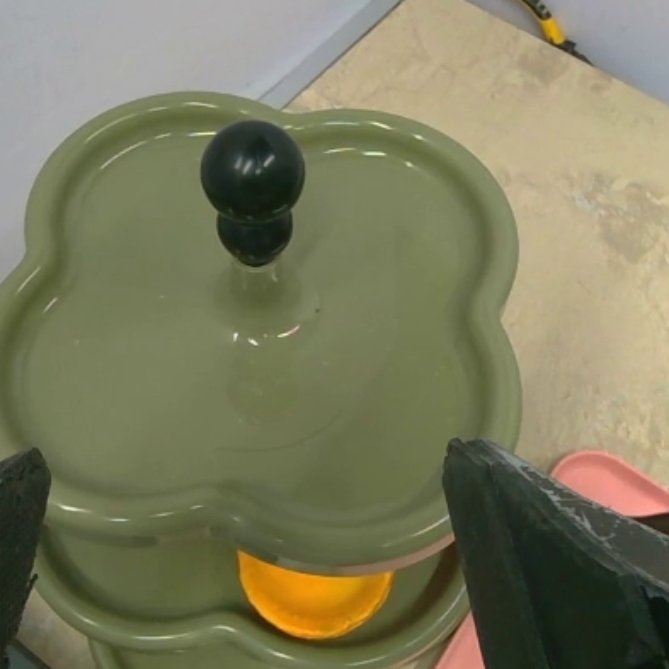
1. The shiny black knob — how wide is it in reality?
2.5 cm.
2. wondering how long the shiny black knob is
4.4 cm.
